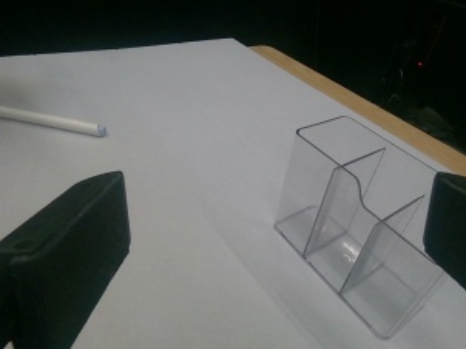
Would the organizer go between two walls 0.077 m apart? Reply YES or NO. NO.
